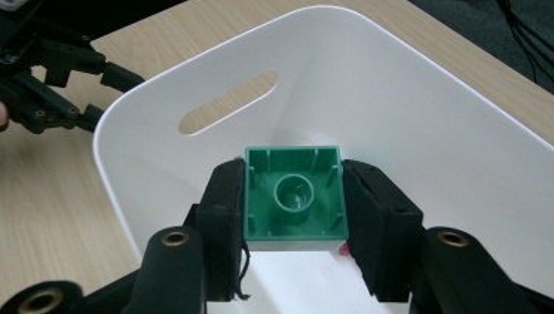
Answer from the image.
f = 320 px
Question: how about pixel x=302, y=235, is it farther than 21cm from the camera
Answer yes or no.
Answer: no

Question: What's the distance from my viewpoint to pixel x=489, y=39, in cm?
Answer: Approximately 138cm.

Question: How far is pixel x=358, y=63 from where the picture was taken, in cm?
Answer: About 23cm from the camera.

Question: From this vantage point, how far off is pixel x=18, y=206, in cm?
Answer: I'd say 30cm.

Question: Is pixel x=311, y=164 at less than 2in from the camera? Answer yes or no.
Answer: no

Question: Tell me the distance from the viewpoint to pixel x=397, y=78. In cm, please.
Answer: Depth: 21cm.

